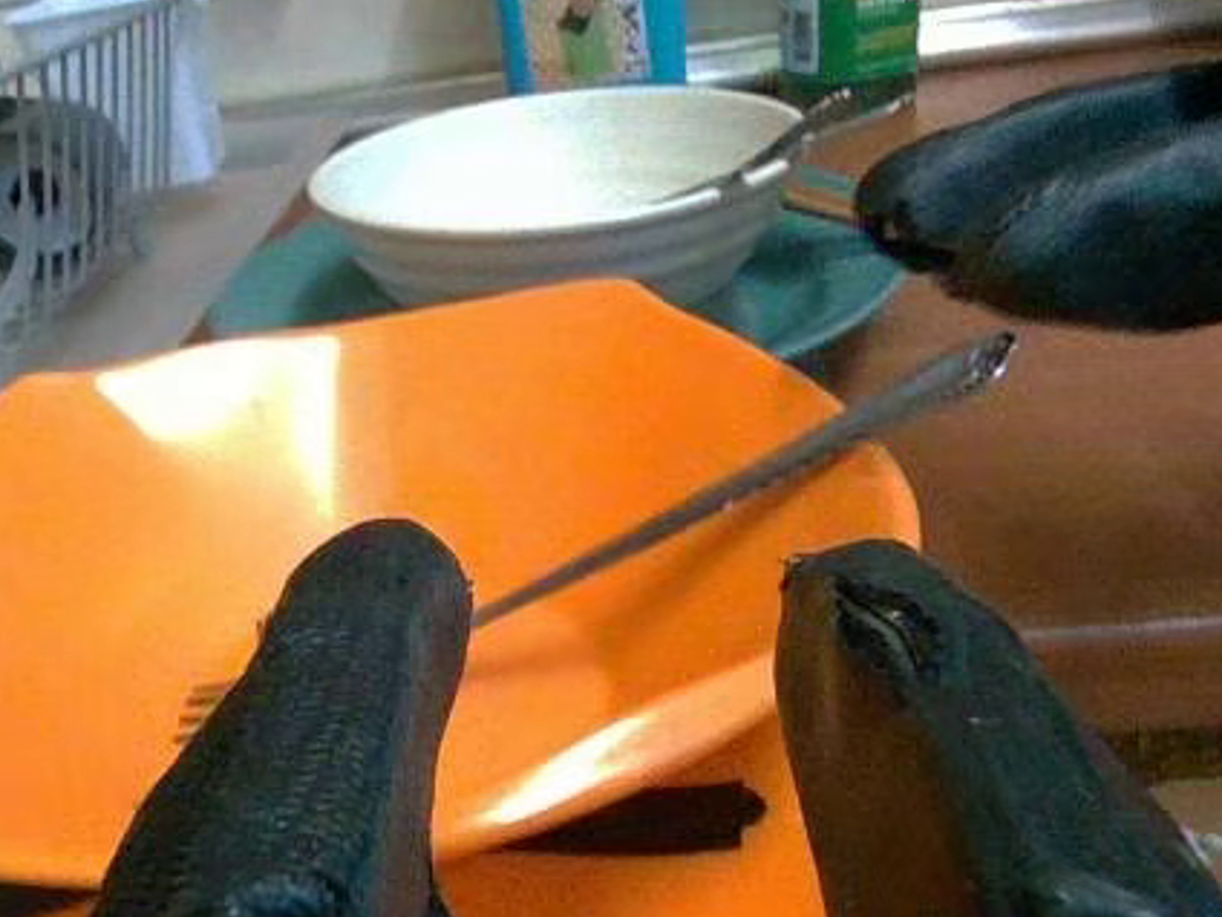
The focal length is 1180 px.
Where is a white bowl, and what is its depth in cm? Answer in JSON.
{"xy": [543, 185], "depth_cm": 44.4}
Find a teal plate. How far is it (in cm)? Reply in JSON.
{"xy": [811, 284], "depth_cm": 39.0}
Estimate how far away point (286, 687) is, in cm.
7.3
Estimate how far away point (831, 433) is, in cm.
20.7
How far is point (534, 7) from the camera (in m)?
0.594
